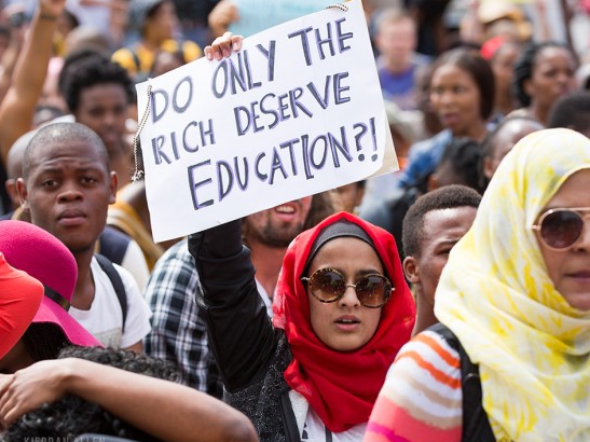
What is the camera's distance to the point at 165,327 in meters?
4.42

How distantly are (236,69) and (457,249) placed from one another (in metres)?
1.06

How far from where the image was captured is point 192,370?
433 centimetres

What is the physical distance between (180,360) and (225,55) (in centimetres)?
125

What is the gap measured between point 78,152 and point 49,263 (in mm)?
1076

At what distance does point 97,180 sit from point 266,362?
1.27 m

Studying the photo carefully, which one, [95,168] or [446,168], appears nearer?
[95,168]

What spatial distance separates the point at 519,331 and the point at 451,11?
9.90 meters

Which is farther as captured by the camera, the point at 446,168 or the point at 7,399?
the point at 446,168

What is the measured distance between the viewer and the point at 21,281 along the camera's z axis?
309 centimetres

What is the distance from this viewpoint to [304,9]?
6.25 meters

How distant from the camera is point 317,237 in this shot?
3872mm

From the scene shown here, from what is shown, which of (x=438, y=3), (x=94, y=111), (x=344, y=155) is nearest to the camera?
(x=344, y=155)

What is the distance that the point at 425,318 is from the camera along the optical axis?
3770 mm

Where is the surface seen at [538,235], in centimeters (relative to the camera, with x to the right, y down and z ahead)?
(55, 3, 276)

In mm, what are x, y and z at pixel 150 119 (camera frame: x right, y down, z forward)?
(-428, -302, 3630)

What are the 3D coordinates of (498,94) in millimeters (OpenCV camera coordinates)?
(1538, -956, 9169)

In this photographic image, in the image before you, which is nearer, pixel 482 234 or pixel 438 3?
pixel 482 234

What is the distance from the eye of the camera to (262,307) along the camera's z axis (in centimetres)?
361

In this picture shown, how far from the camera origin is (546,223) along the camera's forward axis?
2.76 meters

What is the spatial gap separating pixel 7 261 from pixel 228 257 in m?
0.62

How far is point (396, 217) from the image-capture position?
5674 mm

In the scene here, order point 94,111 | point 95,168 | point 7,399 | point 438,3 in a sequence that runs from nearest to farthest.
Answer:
1. point 7,399
2. point 95,168
3. point 94,111
4. point 438,3
